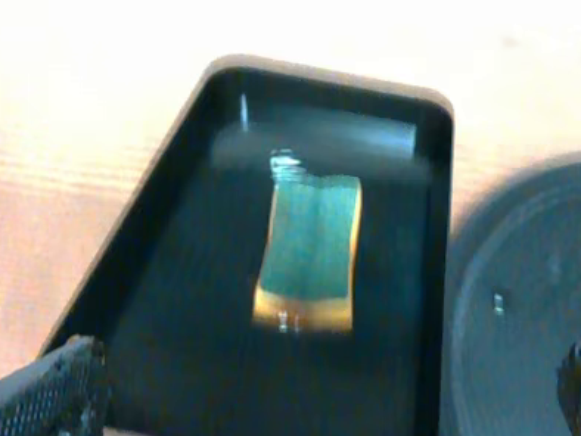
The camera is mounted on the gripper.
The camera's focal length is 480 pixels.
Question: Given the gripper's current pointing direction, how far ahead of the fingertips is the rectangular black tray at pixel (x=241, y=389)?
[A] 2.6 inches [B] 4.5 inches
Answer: B

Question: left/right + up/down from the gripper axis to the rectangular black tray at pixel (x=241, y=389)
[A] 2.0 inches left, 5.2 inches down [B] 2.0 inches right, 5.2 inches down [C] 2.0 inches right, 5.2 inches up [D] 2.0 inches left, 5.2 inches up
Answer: A

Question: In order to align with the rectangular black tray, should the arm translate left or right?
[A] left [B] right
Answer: A

